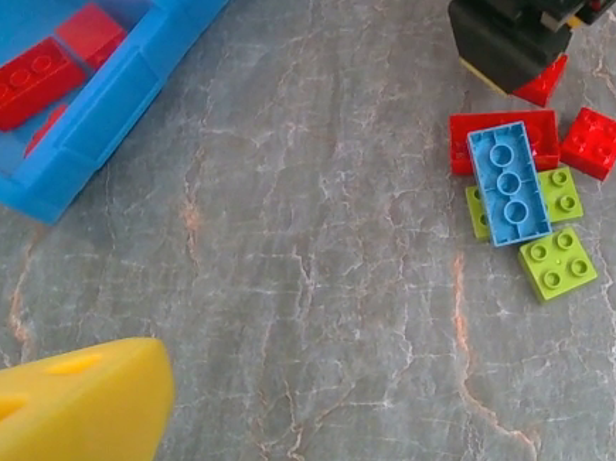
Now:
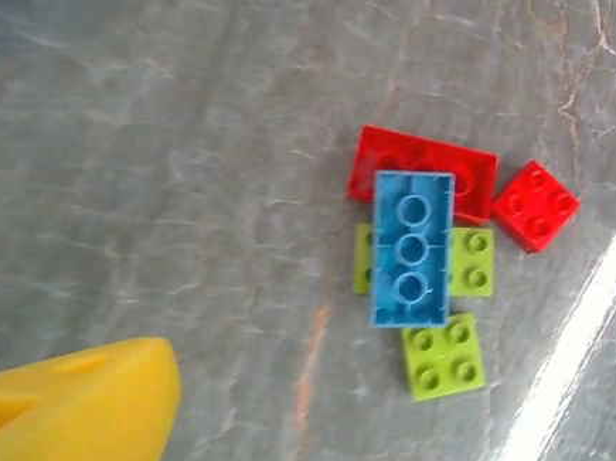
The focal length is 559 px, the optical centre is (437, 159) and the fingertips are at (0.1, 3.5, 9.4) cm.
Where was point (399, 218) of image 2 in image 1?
[493, 163]
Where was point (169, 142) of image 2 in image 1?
[316, 172]
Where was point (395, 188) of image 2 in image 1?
[484, 145]
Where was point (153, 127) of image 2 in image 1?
[303, 166]
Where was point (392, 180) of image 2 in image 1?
[481, 142]
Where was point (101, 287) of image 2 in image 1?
[296, 281]
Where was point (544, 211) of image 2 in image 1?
[603, 140]
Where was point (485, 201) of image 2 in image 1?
[554, 144]
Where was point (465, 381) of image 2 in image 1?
[580, 274]
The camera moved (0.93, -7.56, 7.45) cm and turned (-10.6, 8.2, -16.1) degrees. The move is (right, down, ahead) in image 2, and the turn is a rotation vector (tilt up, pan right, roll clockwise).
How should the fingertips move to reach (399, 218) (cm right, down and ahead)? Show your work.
Same point in image 1: (493, 163)
Lens distortion: small
Corrected for the turn = (493, 163) rotated by (10.6, -8.2, 16.1) degrees = (425, 64)
Disparity in y = 64 − 218 = -154 px
Pixels from centre = 64 − 159 = -95 px
Depth = (focal length × move down − pixels from centre × move ahead) / disparity = (559 × (-7.56) − (-95) × 7.45) / (-154) = (-4226.04 − (-707.75)) / (-154) = -3518.29 / (-154) = 22.8 cm
Right of the camera = (x − centre x) × depth / focal length = (399 − 437) × 22.8 / 559 = -1.5 cm
Down from the camera = (y − centre y) × depth / focal length = (218 − 159) × 22.8 / 559 = 2.4 cm
From the fingertips = (right, down, depth) − fingertips = (-1.5, 2.4, 22.8) − (0.1, 3.5, 9.4) = (-1.6, -1.1, 13.4) cm
Would closing now pinch that exact spot? no
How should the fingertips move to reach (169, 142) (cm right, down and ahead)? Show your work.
Same point in image 1: (316, 172)
Lens distortion: small
Corrected for the turn = (316, 172) rotated by (10.6, -8.2, 16.1) degrees = (243, 19)
Disparity in y = 19 − 142 = -123 px
Pixels from centre = 19 − 159 = -140 px
Depth = (focal length × move down − pixels from centre × move ahead) / disparity = (559 × (-7.56) − (-140) × 7.45) / (-123) = (-4226.04 − (-1043)) / (-123) = -3183.04 / (-123) = 25.9 cm
Right of the camera = (x − centre x) × depth / focal length = (169 − 437) × 25.9 / 559 = -12.4 cm
Down from the camera = (y − centre y) × depth / focal length = (142 − 159) × 25.9 / 559 = -0.8 cm
From the fingertips = (right, down, depth) − fingertips = (-12.4, -0.8, 25.9) − (0.1, 3.5, 9.4) = (-12.5, -4.3, 16.5) cm
Would closing now pinch that exact spot? no
